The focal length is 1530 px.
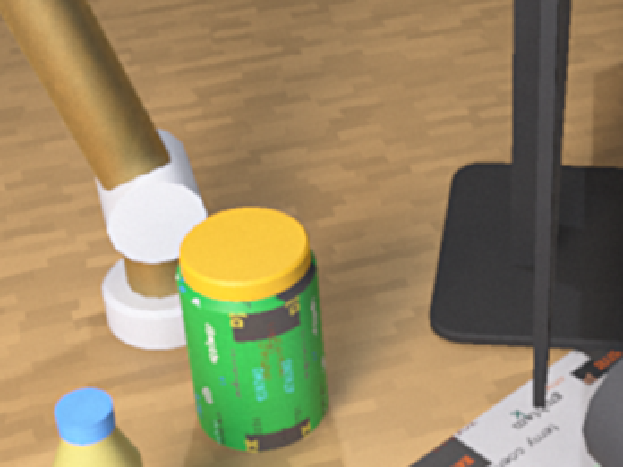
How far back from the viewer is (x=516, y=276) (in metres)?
1.112

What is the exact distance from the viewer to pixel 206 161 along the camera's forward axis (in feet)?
4.204

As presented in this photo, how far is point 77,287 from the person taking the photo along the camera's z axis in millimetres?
1157

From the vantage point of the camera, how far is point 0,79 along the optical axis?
4.634 feet

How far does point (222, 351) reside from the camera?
37.32 inches

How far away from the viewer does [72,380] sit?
3.519 feet

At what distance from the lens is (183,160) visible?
1.059 meters

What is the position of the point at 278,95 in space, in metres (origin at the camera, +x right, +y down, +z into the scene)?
(-0.029, -0.122, 1.360)

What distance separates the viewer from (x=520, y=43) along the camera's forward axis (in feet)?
3.321

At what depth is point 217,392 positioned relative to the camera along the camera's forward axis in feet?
3.192
